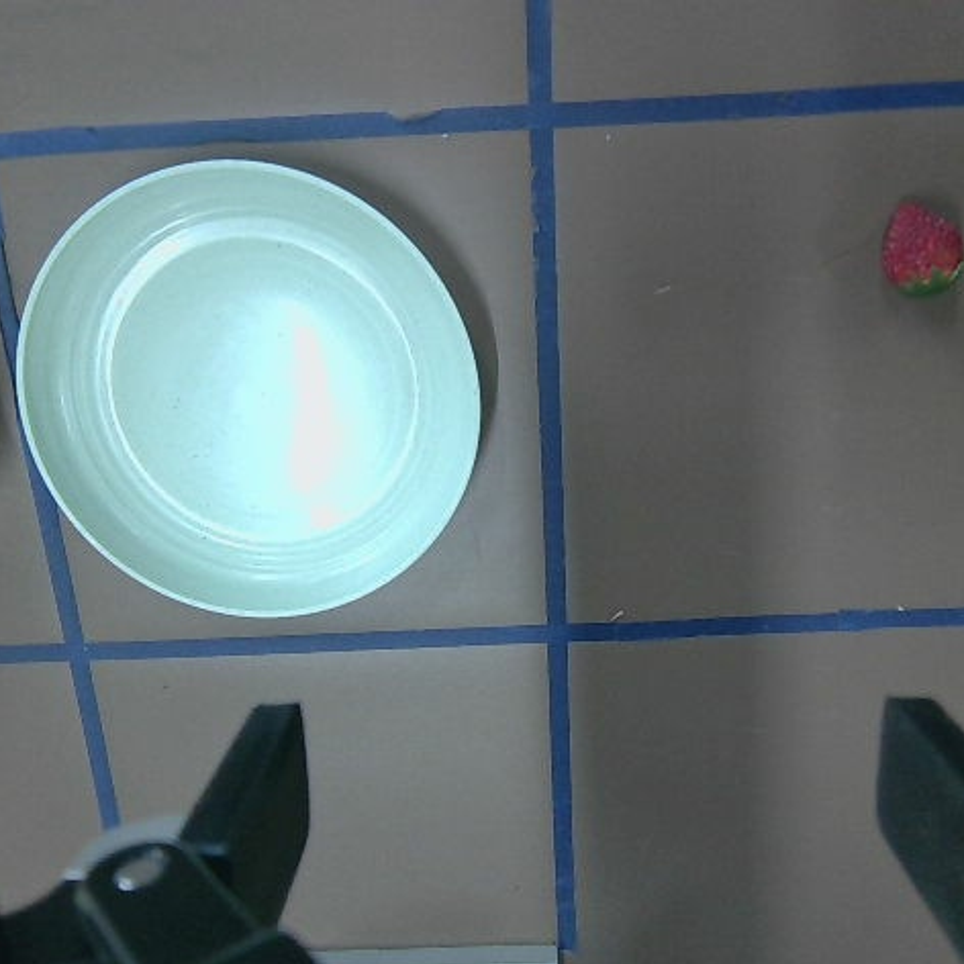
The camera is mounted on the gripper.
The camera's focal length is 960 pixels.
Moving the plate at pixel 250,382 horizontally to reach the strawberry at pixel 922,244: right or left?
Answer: right
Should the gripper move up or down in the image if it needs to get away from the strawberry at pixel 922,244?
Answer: down
